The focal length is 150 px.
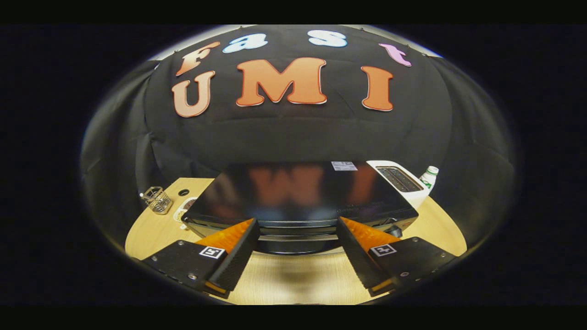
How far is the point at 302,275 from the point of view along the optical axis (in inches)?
10.23

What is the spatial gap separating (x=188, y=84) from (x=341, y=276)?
1059mm

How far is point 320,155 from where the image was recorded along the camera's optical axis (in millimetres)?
676

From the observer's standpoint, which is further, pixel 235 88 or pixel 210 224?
pixel 235 88

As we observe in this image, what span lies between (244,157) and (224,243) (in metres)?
0.64

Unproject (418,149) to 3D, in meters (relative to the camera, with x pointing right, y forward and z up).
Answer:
(0.674, 0.634, 0.141)

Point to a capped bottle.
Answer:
(429, 176)

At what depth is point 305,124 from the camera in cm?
60.7

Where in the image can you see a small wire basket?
(157, 200)

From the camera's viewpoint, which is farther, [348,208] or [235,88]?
[235,88]

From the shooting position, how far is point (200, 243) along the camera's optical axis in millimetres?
93

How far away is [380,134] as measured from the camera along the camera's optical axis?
0.61 metres

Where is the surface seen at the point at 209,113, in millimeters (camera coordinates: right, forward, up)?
(-419, 574, 314)

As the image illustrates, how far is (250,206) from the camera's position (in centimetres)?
20.2

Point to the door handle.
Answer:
(297, 238)

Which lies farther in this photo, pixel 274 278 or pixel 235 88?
pixel 235 88

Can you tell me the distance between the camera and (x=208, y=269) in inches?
2.27

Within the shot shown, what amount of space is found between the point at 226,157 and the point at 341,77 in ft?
2.25

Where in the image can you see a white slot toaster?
(401, 179)

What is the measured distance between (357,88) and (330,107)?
6.37 inches

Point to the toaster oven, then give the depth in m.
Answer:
(302,194), 0.229 m

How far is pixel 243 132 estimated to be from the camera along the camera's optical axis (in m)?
0.63
